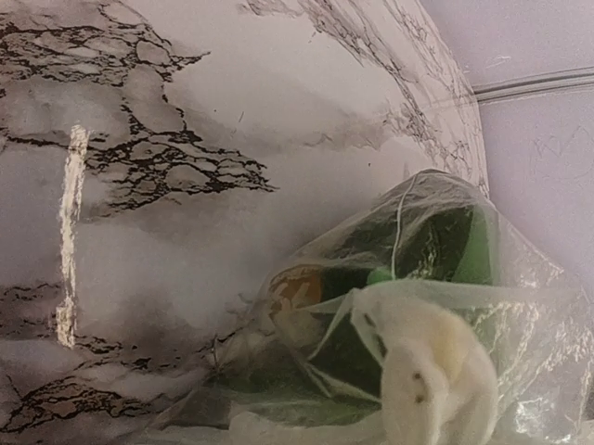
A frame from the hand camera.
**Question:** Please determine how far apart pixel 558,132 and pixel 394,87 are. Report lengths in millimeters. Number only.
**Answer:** 530

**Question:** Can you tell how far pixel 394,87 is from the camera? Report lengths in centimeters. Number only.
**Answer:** 21.7

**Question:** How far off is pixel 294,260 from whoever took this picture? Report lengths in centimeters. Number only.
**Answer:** 11.7

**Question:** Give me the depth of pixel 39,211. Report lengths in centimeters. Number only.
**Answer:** 5.9

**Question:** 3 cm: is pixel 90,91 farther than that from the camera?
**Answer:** yep

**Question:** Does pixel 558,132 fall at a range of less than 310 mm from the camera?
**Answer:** nope

